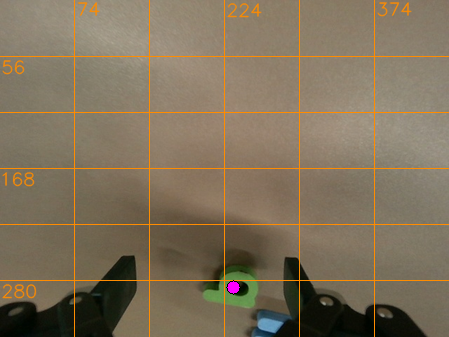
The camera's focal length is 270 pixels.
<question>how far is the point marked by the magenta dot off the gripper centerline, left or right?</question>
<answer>14 millimetres right</answer>
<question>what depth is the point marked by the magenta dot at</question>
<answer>about 170 millimetres</answer>
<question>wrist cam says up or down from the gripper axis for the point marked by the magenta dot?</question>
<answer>down</answer>
